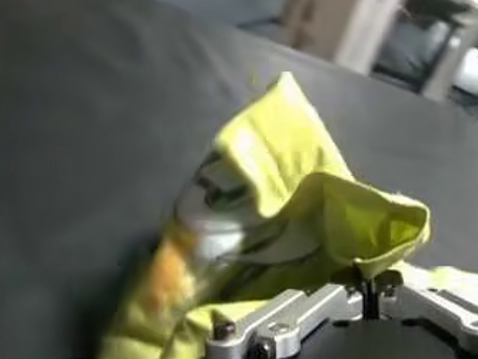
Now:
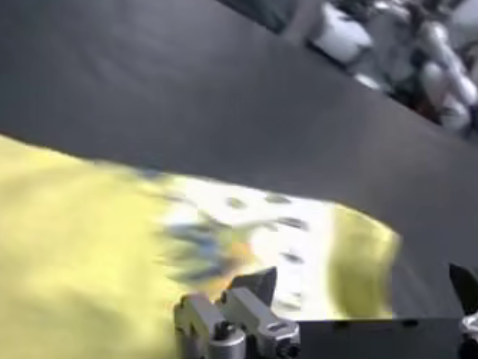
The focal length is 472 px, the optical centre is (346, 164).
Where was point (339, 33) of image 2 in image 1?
[474, 69]
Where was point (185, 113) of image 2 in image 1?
[432, 201]
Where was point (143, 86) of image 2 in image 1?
[401, 184]
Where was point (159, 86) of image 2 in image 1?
[410, 182]
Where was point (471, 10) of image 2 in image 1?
out of view
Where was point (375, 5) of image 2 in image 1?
out of view
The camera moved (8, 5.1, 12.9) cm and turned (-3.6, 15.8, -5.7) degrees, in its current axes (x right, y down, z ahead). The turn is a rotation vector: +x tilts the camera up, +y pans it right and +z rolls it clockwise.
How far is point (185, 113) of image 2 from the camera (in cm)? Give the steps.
Same point in image 1: (432, 201)
Lens distortion: small
Corrected for the turn = (432, 201) rotated by (3.6, -15.8, 5.7) degrees = (298, 173)
Shift in x = 298 − 185 = 113 px
Pixels from centre = 298 − 346 = -48 px
Depth = (focal length × move right − pixels from centre × move ahead) ÷ shift = (472 × 8 − (-48) × 12.9) ÷ 113 = (3776 − (-619.2)) ÷ 113 = 4395.2 ÷ 113 = 38.9 cm
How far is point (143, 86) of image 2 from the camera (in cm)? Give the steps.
Same point in image 1: (401, 184)
Lens distortion: small
Corrected for the turn = (401, 184) rotated by (3.6, -15.8, 5.7) degrees = (269, 153)
Shift in x = 269 − 143 = 126 px
Pixels from centre = 269 − 346 = -77 px
Depth = (focal length × move right − pixels from centre × move ahead) ÷ shift = (472 × 8 − (-77) × 12.9) ÷ 126 = (3776 − (-993.3)) ÷ 126 = 4769.3 ÷ 126 = 37.9 cm
